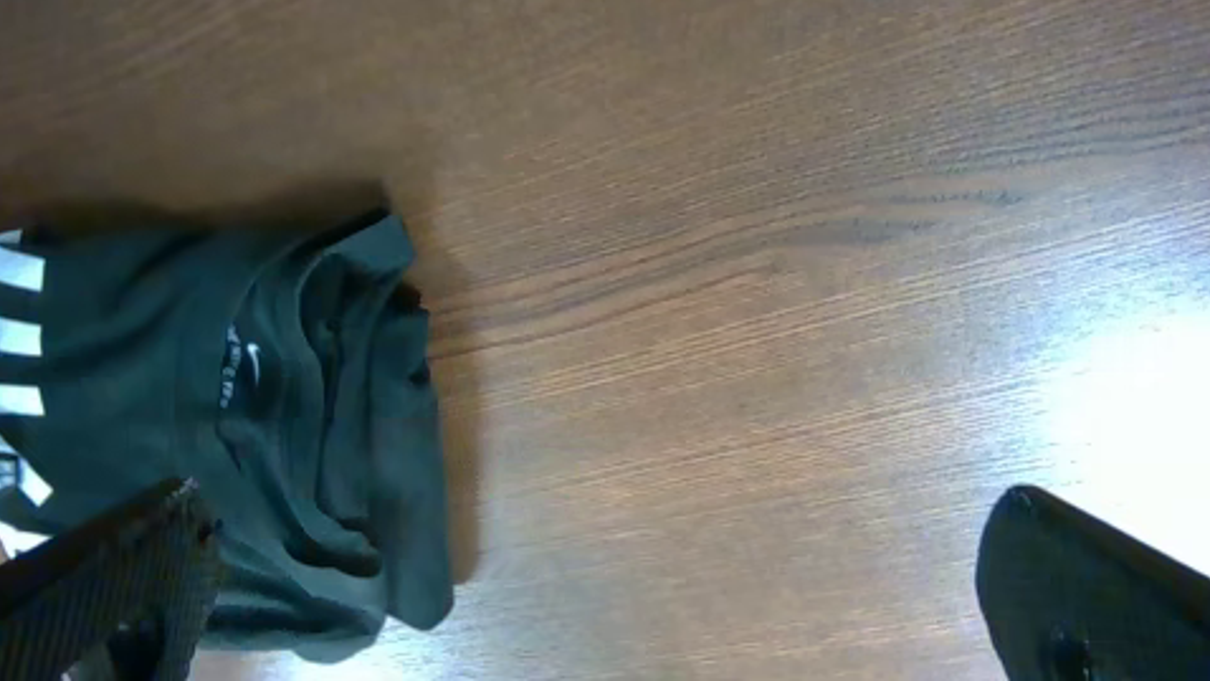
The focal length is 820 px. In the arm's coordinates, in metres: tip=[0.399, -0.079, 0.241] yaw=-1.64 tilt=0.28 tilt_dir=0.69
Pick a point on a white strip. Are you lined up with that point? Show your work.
White strip: at (11, 267)
Going straight down, the gripper lands at: (719, 171)
Offset right in the image ≈ -0.311 m
Offset up in the image ≈ -0.049 m
Image right, in the arm's axes = (cos(yaw), sin(yaw)) = (cos(-1.64), sin(-1.64)) = (-0.069, -0.998)
Image up, in the arm's axes = (-sin(yaw), cos(yaw)) = (0.998, -0.069)
Move = offset right · image right + offset up · image up = -0.311 · (-0.069, -0.998) + (-0.049) · (0.998, -0.069) = (-0.027, 0.314) m
Goal = tip + move = (0.399, -0.079) + (-0.027, 0.314) = (0.372, 0.235) m
Distance to move = √((-0.027)² + 0.314²) = 0.315 m
Lined up (within 0.02 m)? 0.315 ≥ 0.02, so no
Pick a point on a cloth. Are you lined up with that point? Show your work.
Cloth: at (203, 355)
Going straight down, the gripper lands at: (719, 171)
Offset right in the image ≈ -0.221 m
Offset up in the image ≈ -0.085 m
Image right, in the arm's axes = (cos(yaw), sin(yaw)) = (cos(-1.64), sin(-1.64)) = (-0.069, -0.998)
Image up, in the arm's axes = (-sin(yaw), cos(yaw)) = (0.998, -0.069)
Move = offset right · image right + offset up · image up = -0.221 · (-0.069, -0.998) + (-0.085) · (0.998, -0.069) = (-0.070, 0.226) m
Goal = tip + move = (0.399, -0.079) + (-0.070, 0.226) = (0.329, 0.147) m
Distance to move = √((-0.070)² + 0.226²) = 0.237 m
Lined up (within 0.02 m)? 0.237 ≥ 0.02, so no
